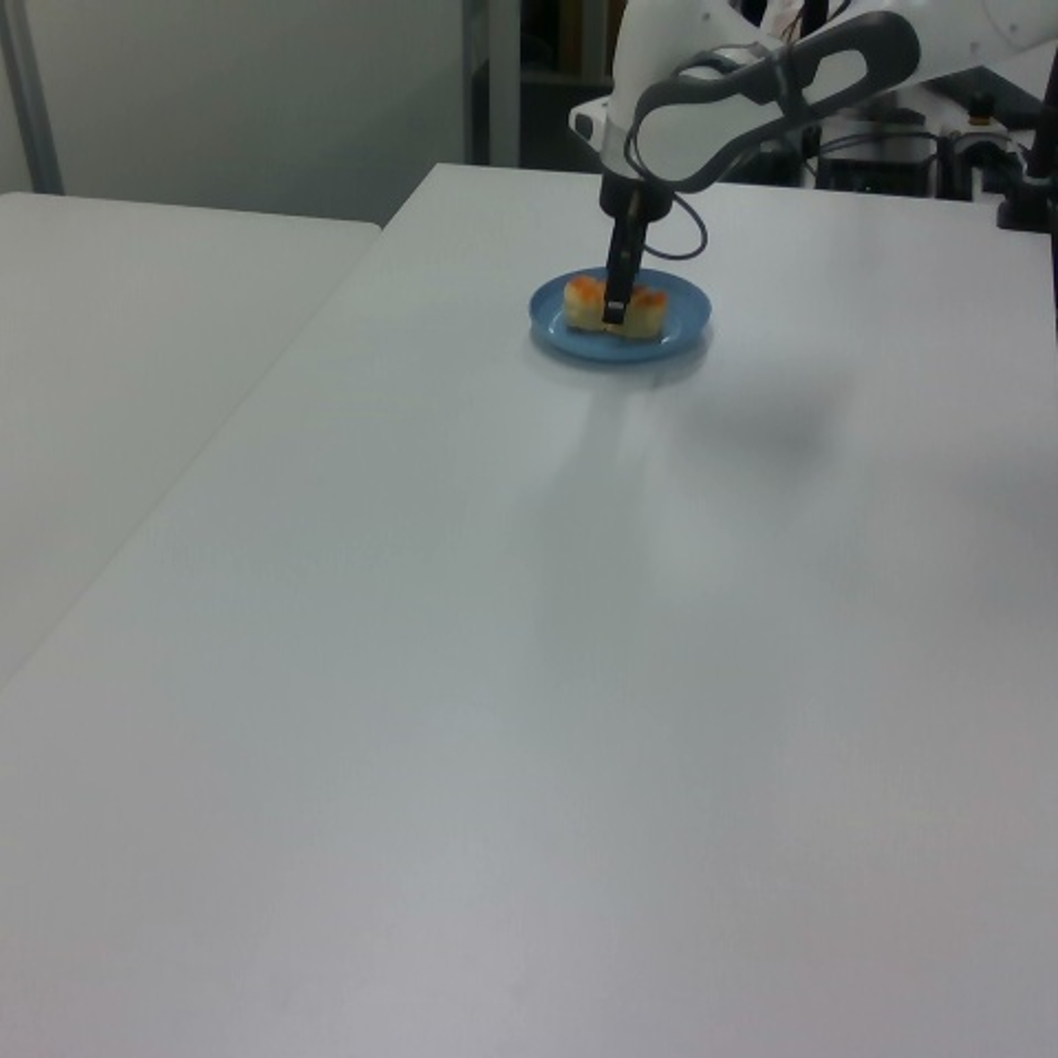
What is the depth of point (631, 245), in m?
1.368
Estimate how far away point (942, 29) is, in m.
1.019
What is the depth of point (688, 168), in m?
1.167
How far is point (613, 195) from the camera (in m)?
1.350
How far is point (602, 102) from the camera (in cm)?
136.4
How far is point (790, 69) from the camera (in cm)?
107.9
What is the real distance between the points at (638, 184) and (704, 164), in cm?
19.9
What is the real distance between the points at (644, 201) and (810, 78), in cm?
28.1
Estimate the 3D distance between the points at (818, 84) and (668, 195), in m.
0.283
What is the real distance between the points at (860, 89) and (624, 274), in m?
0.348
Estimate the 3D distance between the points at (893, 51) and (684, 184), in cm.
20.6
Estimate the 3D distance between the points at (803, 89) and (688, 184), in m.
0.133
